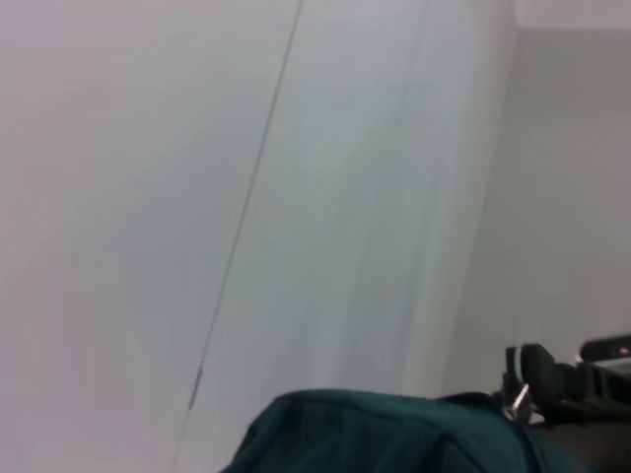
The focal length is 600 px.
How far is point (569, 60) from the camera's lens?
1.76m

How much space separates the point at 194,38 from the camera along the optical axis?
1.920ft

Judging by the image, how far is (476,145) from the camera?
1.58 metres

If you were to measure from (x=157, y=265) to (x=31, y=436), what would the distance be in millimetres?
182

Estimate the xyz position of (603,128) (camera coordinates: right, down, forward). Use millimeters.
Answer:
(813, -309, 1676)

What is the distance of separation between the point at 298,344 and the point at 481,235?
101.3 cm

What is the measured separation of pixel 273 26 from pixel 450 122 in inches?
29.05

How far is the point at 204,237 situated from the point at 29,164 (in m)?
0.22

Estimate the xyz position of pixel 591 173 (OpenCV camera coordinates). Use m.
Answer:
(0.771, -0.181, 1.661)

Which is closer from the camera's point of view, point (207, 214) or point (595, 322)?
point (207, 214)

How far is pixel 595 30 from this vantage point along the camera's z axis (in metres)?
1.75

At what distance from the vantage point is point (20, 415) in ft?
1.56

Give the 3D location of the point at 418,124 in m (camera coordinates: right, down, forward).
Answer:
(0.210, -0.223, 1.162)

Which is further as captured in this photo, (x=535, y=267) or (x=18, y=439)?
(x=535, y=267)

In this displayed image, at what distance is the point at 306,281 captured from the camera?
0.86 m

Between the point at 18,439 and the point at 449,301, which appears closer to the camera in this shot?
the point at 18,439

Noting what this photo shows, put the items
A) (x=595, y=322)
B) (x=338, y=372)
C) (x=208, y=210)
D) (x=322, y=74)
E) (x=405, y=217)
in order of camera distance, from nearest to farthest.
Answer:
(x=208, y=210)
(x=322, y=74)
(x=338, y=372)
(x=405, y=217)
(x=595, y=322)

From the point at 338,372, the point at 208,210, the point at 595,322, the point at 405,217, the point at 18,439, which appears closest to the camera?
the point at 18,439

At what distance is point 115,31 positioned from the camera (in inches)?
19.83

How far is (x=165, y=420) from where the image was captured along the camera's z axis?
2.080 ft

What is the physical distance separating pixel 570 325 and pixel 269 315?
1.10 metres

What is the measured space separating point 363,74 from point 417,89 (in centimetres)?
24.2

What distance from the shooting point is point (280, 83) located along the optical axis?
2.383ft
